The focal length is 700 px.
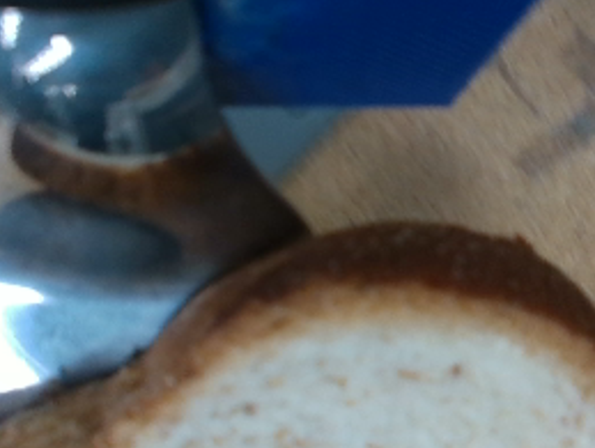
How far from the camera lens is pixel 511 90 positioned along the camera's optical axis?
22.4 cm

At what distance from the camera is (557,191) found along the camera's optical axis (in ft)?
0.769

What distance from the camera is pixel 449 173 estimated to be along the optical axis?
0.742 ft

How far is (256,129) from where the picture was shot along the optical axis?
0.211 metres

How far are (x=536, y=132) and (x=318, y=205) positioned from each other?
0.244 ft

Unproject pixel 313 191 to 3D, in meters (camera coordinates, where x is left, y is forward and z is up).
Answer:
(-0.005, 0.219, 0.010)

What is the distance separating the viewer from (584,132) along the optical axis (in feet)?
0.760

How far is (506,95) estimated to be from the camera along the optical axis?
8.80 inches

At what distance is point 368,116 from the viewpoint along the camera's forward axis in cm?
21.7

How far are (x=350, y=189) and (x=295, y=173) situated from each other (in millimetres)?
19

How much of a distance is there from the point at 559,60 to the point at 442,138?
0.044 metres

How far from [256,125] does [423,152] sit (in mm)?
54

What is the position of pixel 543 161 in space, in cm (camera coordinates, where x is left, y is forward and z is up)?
(-8.0, 23.1, 2.0)

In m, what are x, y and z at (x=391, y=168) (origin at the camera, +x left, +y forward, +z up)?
(-0.030, 0.222, 0.017)

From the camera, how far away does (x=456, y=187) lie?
0.228 m

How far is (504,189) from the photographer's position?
0.231 m
